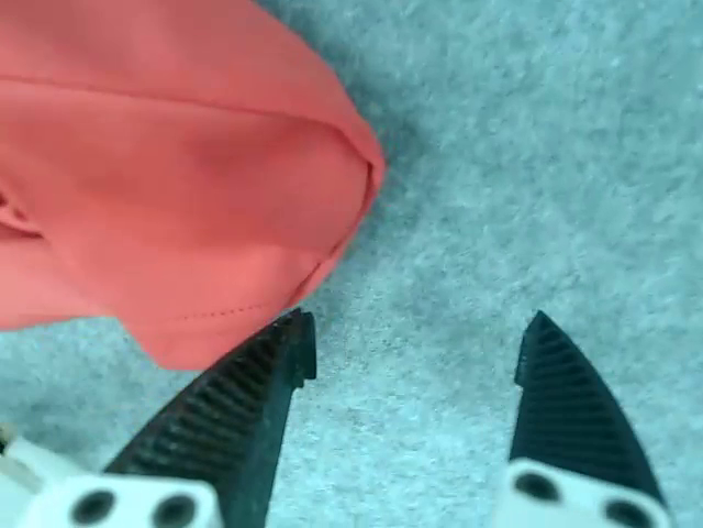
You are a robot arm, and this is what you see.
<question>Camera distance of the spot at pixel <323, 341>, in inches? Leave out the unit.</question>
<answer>6.8</answer>
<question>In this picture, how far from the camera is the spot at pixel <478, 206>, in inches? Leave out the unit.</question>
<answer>5.5</answer>
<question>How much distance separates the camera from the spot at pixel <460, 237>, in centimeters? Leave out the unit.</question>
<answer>14.6</answer>
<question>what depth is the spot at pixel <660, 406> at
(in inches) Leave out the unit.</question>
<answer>6.6</answer>
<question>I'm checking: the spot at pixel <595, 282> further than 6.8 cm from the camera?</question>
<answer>Yes.</answer>
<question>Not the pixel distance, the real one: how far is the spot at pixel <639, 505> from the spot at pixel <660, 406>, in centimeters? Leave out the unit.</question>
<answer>11.7</answer>
